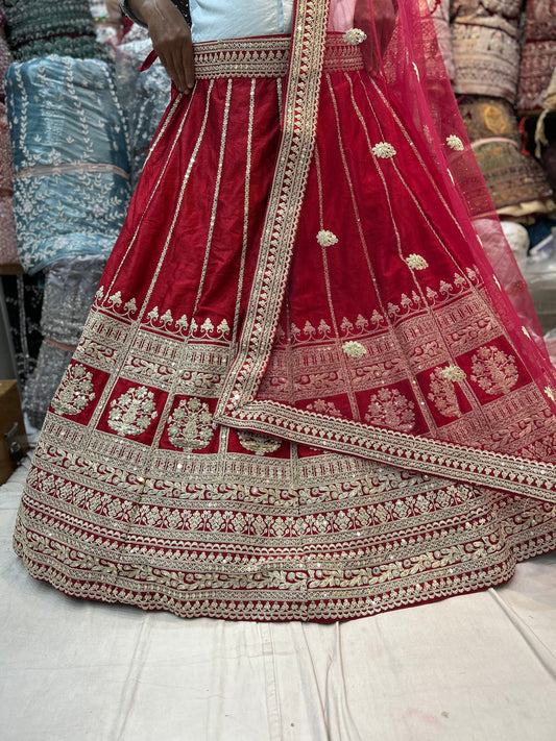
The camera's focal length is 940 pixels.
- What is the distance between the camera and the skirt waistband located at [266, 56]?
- 181.5 centimeters
